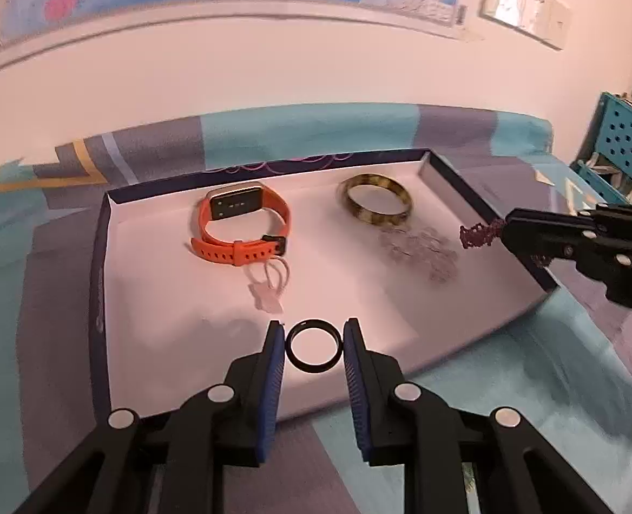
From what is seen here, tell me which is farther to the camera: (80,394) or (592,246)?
(80,394)

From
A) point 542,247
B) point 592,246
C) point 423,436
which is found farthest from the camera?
point 542,247

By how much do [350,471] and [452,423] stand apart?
0.333 ft

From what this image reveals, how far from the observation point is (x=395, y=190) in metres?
0.30

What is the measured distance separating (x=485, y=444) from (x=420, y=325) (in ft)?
0.47

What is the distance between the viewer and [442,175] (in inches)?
11.80

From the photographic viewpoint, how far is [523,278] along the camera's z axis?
0.23m

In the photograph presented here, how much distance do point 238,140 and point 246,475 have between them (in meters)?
0.27

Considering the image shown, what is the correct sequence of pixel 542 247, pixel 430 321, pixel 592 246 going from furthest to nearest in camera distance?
pixel 430 321 > pixel 542 247 > pixel 592 246

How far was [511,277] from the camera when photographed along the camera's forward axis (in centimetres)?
24.2

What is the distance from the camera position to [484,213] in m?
0.26

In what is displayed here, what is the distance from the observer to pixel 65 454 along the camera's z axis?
115 millimetres

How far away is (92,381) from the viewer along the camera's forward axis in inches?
4.80

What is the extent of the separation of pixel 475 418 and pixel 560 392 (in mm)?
175

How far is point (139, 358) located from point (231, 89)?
245 millimetres

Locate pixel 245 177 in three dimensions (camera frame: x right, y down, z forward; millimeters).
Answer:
(-55, -63, 253)

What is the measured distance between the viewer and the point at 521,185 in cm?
35.4

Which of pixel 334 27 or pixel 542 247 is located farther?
pixel 334 27

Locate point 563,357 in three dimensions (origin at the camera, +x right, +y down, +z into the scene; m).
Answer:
(0.190, 0.079, 0.195)

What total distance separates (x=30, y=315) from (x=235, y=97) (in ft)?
0.85

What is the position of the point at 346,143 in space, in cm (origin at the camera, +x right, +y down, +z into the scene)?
(3.4, -12.4, 35.0)

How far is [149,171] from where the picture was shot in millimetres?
276

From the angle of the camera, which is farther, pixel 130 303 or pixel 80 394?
pixel 130 303
